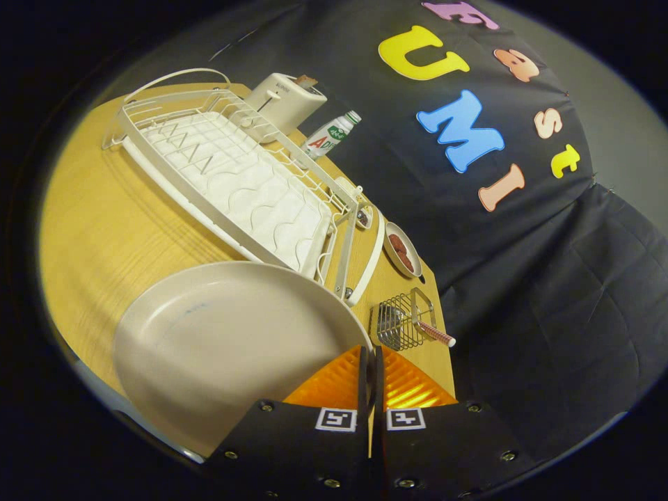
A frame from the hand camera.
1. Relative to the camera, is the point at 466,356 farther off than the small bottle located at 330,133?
Yes
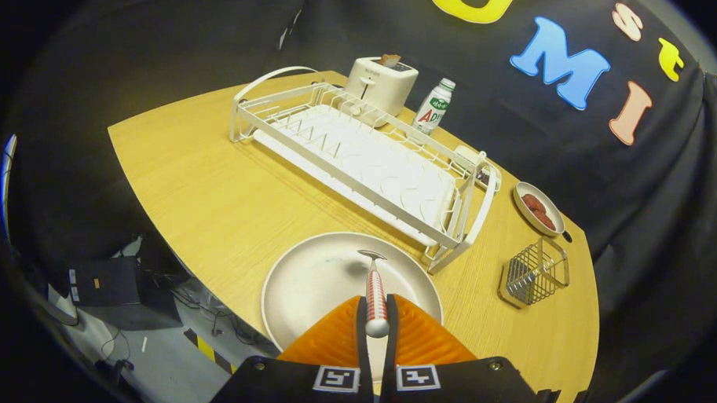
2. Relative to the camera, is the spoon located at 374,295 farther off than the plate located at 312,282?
No
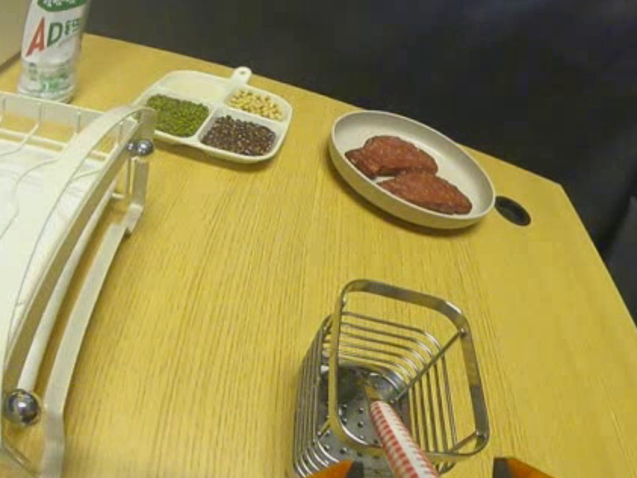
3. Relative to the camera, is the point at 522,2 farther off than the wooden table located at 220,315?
Yes
